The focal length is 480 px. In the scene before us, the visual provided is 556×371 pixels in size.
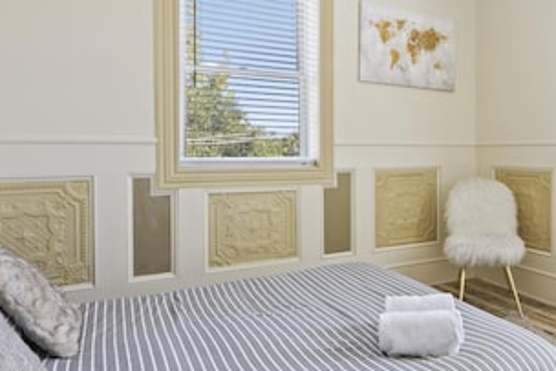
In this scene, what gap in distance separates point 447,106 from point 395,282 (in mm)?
1918

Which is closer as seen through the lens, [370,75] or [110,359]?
[110,359]

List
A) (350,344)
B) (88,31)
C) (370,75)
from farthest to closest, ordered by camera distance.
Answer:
(370,75) > (88,31) > (350,344)

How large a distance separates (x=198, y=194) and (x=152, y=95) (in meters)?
0.65

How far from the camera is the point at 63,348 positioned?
190 centimetres

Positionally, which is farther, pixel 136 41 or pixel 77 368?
pixel 136 41

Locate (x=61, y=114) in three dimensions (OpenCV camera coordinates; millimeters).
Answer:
(-1120, -404, 2925)

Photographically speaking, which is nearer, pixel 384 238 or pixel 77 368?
pixel 77 368

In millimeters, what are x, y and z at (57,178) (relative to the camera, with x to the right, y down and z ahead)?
(-1131, -56, 2936)

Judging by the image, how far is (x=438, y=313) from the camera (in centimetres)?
161

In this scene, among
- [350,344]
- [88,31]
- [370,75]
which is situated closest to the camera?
[350,344]

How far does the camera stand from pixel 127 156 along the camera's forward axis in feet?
9.98

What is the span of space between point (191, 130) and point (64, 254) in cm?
97

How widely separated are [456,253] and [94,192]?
2.23m

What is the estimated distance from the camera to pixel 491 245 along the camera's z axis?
303 cm

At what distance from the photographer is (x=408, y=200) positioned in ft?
12.0

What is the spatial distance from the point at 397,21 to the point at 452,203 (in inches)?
58.2

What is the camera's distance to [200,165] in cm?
324

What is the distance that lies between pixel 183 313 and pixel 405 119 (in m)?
2.20

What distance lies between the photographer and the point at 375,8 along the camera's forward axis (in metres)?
3.46

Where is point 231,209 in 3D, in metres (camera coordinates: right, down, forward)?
(-0.26, 0.14, 3.24)

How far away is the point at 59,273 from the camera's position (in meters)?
2.98

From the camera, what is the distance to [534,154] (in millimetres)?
3224
